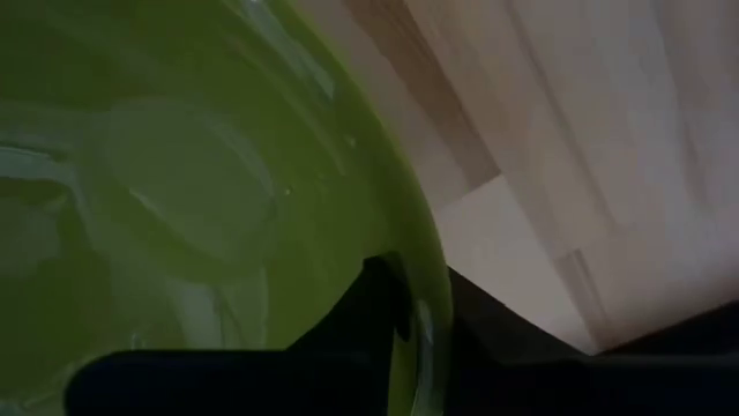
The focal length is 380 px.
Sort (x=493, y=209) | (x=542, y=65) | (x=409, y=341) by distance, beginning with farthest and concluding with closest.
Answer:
(x=493, y=209)
(x=542, y=65)
(x=409, y=341)

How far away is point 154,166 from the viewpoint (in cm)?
13.9

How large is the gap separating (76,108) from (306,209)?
0.09 m

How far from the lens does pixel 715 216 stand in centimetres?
15.1

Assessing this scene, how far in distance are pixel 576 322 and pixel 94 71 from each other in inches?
8.81

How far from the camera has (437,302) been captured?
8.5 cm

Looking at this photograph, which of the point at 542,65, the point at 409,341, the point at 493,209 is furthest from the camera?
the point at 493,209

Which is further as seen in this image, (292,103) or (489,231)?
(489,231)

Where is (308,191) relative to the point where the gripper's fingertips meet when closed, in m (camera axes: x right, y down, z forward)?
(-0.033, -0.025, 0.028)

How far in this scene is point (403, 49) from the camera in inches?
4.92

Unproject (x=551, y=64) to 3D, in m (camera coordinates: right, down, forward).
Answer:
(0.062, -0.049, 0.126)

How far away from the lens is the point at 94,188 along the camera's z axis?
143 millimetres

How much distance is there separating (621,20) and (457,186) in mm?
76

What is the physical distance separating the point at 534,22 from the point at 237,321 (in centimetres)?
15.9

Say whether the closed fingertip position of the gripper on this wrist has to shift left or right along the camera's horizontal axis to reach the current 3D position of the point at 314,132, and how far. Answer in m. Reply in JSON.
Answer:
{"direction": "left", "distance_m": 0.030}

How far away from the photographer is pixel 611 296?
169 millimetres

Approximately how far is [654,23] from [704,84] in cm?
3.0

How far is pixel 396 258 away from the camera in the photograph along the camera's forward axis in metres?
0.09

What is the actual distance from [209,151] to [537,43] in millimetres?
121

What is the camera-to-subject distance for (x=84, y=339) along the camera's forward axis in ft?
0.52

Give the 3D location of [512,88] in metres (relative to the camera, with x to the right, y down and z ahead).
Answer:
(0.050, -0.042, 0.130)

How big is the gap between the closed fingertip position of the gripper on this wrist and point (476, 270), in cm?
6.7

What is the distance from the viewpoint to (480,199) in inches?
5.87

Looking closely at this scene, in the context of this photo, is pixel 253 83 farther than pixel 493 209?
No

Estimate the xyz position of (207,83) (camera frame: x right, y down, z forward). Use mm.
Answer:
(-56, -43, 128)

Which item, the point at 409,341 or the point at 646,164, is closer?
the point at 409,341

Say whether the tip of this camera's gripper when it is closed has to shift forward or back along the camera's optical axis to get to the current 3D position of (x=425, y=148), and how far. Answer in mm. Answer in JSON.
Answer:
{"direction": "forward", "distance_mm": 31}
